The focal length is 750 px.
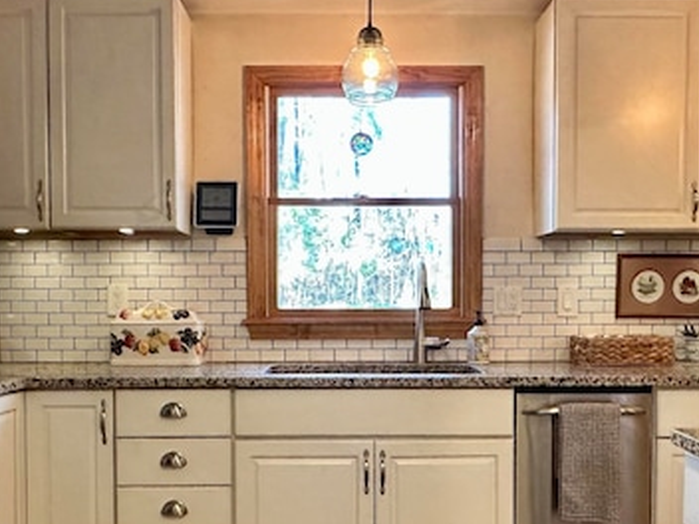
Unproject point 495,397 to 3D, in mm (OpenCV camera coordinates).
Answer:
(487, 454, 2446)

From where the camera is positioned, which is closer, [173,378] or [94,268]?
[173,378]

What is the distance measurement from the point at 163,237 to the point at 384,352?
1.02 m

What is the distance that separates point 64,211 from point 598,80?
202 centimetres

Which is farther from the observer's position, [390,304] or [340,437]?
[390,304]

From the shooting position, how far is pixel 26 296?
3.06m

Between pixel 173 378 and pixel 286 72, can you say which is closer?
pixel 173 378

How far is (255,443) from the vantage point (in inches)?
96.5

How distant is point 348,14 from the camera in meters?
3.13

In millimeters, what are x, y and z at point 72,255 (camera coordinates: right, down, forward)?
(-1127, -23, 3076)

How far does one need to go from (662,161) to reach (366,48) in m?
1.21

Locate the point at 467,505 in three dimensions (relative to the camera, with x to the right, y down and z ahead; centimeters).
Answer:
(39, 81, 242)

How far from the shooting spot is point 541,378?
8.01 ft

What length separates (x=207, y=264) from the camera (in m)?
3.09

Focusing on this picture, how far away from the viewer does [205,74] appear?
10.3 feet

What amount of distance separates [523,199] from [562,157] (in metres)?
0.34

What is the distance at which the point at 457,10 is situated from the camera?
122 inches

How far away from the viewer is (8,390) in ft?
7.69

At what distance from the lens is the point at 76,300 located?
3.06 metres

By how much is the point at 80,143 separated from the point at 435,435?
1660 millimetres

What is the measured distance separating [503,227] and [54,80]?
1.81 meters
